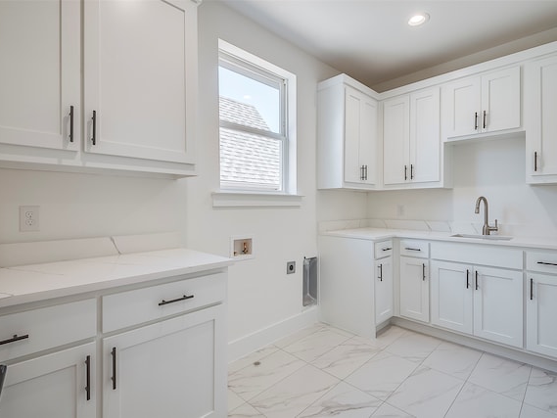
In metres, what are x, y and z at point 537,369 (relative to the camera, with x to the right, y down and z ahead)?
(1.85, 1.15, 2.20)

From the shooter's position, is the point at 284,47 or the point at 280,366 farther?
the point at 284,47

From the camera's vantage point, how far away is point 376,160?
10.9 ft

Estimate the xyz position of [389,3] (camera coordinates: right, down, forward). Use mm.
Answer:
(806, -1500, 2228)

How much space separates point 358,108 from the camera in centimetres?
306

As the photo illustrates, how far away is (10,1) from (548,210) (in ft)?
12.1

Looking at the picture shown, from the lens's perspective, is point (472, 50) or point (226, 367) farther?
point (472, 50)

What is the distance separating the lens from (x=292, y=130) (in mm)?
2828

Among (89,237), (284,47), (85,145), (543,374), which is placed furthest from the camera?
(284,47)

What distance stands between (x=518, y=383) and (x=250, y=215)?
215 centimetres

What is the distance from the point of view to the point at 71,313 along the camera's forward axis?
1.08m

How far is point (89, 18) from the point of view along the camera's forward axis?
134 centimetres

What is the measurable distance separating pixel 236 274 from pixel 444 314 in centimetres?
180

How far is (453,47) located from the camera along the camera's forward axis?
2863 millimetres

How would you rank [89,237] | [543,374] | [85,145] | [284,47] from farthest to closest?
[284,47] → [543,374] → [89,237] → [85,145]

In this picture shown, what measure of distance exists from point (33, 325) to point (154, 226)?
91cm

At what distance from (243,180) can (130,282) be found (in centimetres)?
143

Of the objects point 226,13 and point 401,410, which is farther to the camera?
point 226,13

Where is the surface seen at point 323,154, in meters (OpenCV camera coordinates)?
(0.44, -0.54, 3.02)

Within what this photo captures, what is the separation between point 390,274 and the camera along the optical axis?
9.41ft

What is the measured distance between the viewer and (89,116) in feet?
4.45

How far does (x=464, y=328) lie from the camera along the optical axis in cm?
249

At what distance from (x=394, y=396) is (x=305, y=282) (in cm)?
125
